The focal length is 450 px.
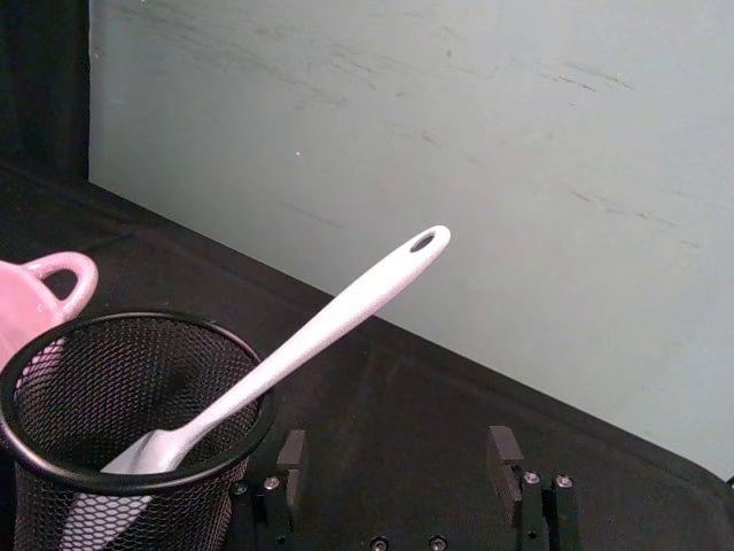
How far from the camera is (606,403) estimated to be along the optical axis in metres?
0.727

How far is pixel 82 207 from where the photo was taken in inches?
18.57

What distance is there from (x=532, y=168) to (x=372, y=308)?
533 millimetres

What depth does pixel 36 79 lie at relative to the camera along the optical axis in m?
0.743

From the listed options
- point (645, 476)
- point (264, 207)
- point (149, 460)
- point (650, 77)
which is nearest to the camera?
point (149, 460)

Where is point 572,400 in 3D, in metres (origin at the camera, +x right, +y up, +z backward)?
(0.342, -0.206, -0.744)

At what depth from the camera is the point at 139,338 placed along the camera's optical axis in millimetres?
213

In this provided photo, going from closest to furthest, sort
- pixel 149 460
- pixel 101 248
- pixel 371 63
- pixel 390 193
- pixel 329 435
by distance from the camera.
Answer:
1. pixel 149 460
2. pixel 329 435
3. pixel 101 248
4. pixel 371 63
5. pixel 390 193

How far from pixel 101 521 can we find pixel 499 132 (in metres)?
0.608

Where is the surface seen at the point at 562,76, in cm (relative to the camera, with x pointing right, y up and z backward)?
(24.6, 25.1, -56.3)

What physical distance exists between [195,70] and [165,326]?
2.171ft

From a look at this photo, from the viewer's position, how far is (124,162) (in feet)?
2.827

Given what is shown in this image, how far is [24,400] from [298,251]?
25.29 inches

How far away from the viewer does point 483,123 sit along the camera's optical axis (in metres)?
0.620

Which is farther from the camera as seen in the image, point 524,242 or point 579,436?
point 524,242

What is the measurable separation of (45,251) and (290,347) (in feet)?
1.202

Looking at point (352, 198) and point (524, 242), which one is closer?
point (524, 242)

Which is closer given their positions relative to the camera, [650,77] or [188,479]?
[188,479]

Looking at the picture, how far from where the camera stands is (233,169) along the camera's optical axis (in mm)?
788

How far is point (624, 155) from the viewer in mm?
571

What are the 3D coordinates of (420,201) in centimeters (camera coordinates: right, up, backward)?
(8.3, 11.5, -69.8)

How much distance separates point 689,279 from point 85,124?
102.8 cm

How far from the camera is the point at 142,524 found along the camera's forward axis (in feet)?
0.501
